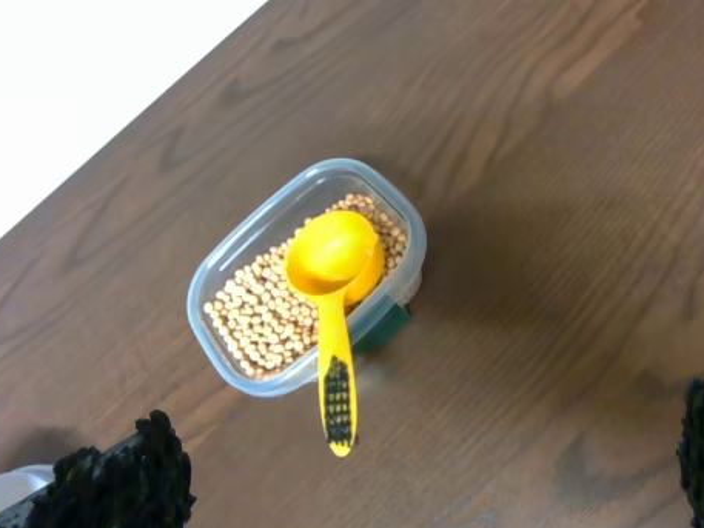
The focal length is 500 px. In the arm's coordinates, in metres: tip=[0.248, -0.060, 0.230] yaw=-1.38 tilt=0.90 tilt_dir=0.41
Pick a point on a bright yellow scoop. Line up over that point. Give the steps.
Bright yellow scoop: pixel (335, 260)
Spot straight below the gripper: (523, 493)
Offset right in the image ≈ -0.107 m
Offset up in the image ≈ 0.142 m
Image right, in the arm's axes = (cos(yaw), sin(yaw)) = (cos(-1.38), sin(-1.38)) = (0.190, -0.982)
Image up, in the arm's axes = (-sin(yaw), cos(yaw)) = (0.982, 0.190)
Move = offset right · image right + offset up · image up = -0.107 · (0.190, -0.982) + 0.142 · (0.982, 0.190) = (0.119, 0.132) m
Goal = tip + move = (0.248, -0.060) + (0.119, 0.132) = (0.367, 0.072) m
Length of the move = √(0.119² + 0.132²) = 0.178 m
Lined up to begin with (within 0.02 m)? 0.178 ≥ 0.02, so no
